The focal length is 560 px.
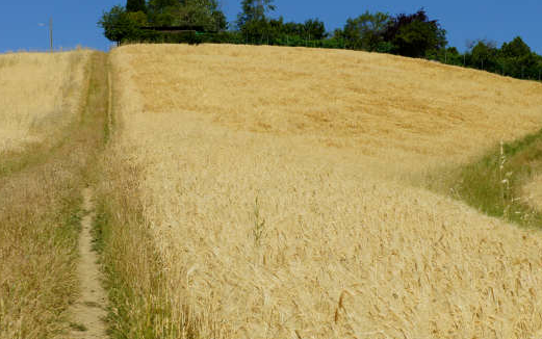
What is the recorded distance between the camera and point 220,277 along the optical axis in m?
5.11

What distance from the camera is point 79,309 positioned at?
6895mm

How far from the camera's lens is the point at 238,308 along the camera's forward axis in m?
4.63

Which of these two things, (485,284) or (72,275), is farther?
(72,275)

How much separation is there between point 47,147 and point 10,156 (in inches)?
133

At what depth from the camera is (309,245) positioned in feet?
20.9

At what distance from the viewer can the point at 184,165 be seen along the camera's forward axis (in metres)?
13.7

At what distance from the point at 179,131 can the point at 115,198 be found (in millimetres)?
11702

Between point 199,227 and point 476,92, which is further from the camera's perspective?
point 476,92

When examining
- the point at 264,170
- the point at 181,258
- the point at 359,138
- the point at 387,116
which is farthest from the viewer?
the point at 387,116

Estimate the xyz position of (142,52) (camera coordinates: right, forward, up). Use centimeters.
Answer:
(-1231, 5403, 1116)

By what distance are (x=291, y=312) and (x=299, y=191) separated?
20.8ft

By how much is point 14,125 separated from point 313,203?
20.7 metres

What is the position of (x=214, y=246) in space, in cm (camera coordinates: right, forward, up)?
(-61, 602, -84)

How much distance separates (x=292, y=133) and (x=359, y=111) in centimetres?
733

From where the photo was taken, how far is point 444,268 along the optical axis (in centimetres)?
552

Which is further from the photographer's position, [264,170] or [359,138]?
[359,138]

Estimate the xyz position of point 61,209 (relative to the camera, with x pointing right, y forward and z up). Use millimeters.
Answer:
(-4067, 10930, -785)

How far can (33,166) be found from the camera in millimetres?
16363

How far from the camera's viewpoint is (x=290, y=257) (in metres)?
5.88

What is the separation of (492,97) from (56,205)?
3708cm

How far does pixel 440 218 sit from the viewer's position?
28.6 ft

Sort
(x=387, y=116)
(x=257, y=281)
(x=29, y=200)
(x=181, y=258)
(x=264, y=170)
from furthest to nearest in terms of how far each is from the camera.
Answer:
(x=387, y=116), (x=264, y=170), (x=29, y=200), (x=181, y=258), (x=257, y=281)
